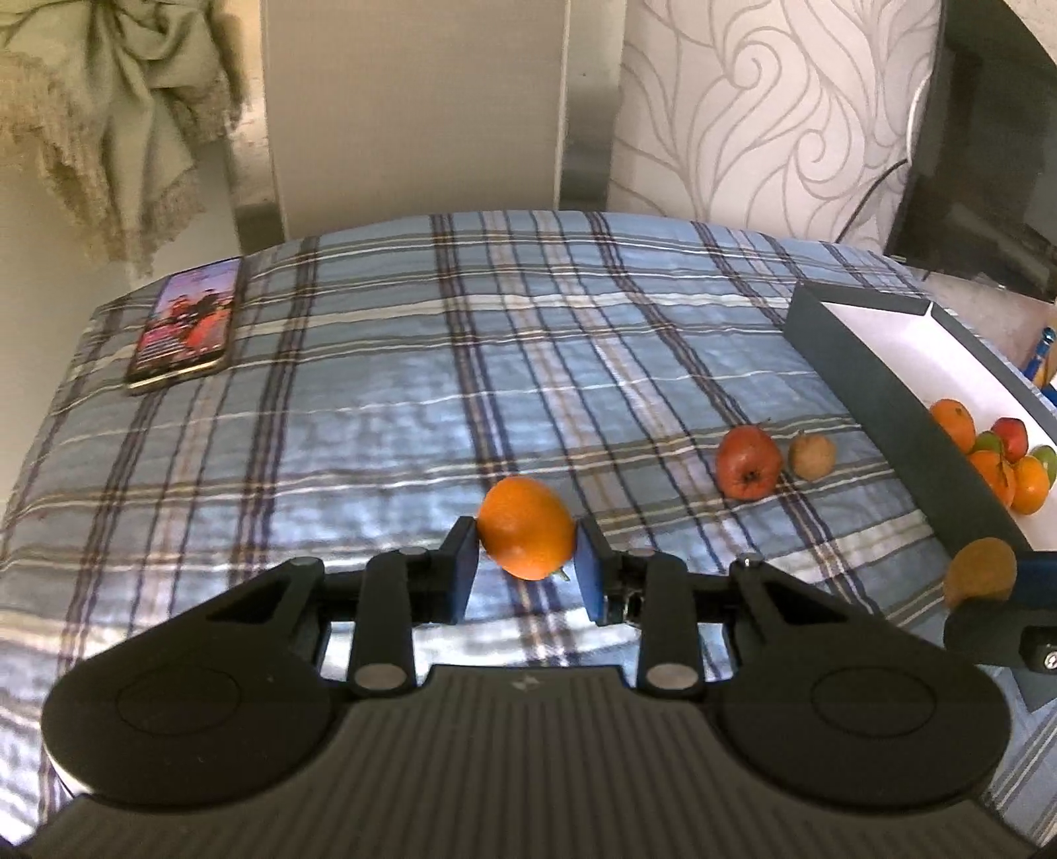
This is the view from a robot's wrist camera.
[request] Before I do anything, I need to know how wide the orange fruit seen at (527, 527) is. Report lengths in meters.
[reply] 0.032 meters.
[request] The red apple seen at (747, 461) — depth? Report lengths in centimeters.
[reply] 18.9 centimeters.
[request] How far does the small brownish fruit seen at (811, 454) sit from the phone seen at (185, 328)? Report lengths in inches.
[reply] 14.9 inches.
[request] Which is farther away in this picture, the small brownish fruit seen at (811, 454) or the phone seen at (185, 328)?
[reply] The phone.
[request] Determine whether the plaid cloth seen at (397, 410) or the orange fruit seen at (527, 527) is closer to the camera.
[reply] The orange fruit.
